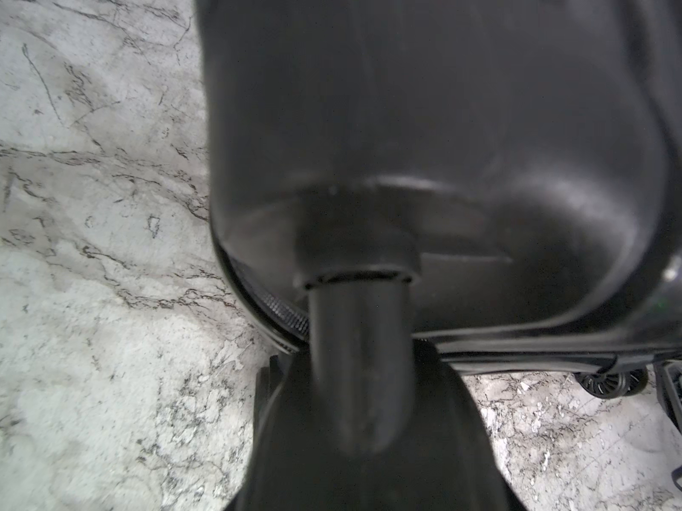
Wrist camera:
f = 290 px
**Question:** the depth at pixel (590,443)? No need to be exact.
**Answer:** About 11 inches from the camera.

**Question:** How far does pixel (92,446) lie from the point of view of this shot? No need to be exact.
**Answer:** Around 7 inches.

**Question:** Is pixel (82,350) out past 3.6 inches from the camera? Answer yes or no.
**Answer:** Yes.

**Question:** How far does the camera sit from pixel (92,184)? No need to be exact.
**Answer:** It's about 9 inches away.

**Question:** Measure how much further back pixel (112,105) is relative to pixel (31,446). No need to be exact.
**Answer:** It's 2 inches farther away.

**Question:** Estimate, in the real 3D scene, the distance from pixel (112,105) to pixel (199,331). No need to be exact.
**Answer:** Roughly 7 inches.

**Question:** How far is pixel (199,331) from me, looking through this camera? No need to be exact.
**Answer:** The depth is 9 inches.

